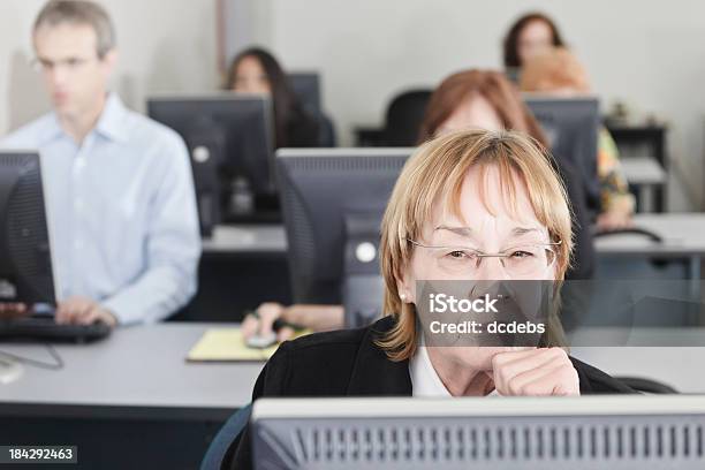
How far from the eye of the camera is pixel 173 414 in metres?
1.84

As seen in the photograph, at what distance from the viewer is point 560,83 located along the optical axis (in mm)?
3924

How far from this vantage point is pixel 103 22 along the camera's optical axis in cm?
273

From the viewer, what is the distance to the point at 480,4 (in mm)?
6836

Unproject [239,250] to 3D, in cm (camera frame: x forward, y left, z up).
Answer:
(336, 37, -5)

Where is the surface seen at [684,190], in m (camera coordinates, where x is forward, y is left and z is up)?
(7.00, -2.27, 0.30)

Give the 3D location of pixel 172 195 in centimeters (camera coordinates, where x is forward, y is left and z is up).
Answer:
(277, 49, 11)

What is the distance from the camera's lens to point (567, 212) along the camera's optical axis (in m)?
1.15

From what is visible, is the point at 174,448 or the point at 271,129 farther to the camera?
the point at 271,129

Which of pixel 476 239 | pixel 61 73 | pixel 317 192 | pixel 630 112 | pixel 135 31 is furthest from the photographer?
pixel 630 112

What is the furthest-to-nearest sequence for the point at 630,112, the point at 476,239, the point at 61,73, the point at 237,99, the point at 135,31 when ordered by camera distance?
the point at 630,112, the point at 135,31, the point at 237,99, the point at 61,73, the point at 476,239

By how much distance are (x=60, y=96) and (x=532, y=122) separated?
3.97ft

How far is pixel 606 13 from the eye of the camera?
6777mm

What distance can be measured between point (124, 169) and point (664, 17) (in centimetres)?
491

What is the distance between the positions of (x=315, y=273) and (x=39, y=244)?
1.84ft

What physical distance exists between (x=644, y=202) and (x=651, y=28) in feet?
3.82

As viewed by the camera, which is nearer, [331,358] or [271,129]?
[331,358]

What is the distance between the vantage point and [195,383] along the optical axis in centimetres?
197

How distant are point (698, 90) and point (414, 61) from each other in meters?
1.90

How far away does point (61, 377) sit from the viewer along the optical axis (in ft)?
6.65

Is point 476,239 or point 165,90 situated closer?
point 476,239

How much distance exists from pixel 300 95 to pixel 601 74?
2.14 metres

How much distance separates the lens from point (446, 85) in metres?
2.49
